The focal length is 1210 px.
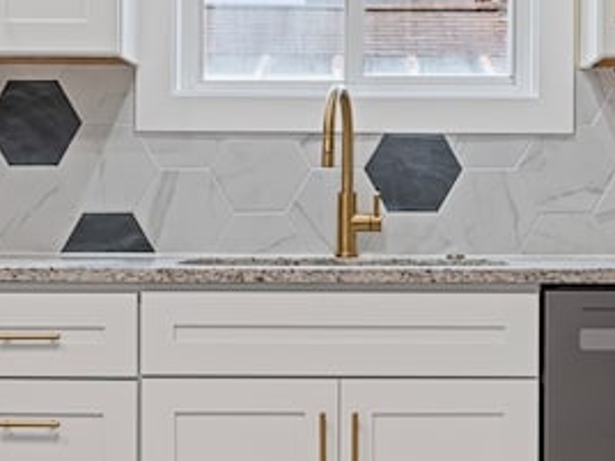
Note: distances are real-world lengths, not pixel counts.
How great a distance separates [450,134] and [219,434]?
3.22ft

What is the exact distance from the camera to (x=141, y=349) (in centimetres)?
249

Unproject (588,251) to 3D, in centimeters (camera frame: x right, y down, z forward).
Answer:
(69, 5, 297)

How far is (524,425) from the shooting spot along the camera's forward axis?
8.02 ft

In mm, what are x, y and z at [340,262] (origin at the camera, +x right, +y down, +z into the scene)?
(77, 73, 2782)

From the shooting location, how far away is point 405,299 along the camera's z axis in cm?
246

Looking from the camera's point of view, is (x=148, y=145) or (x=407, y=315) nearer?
(x=407, y=315)

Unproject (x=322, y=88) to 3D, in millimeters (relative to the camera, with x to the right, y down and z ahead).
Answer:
(38, -359, 3035)

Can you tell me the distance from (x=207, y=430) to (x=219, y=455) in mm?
56

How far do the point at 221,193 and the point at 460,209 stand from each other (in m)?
0.59

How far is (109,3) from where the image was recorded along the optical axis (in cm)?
273

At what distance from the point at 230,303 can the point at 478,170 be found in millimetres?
822

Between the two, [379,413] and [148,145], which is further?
[148,145]

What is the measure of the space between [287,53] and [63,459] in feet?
3.88

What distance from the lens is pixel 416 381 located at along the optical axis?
2.46 meters

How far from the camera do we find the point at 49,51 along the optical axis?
9.02ft

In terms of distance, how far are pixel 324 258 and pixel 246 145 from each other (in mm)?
350

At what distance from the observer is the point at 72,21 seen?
2734 millimetres

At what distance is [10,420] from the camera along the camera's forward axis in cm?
250

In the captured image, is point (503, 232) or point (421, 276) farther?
point (503, 232)

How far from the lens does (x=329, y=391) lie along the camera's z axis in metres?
2.46
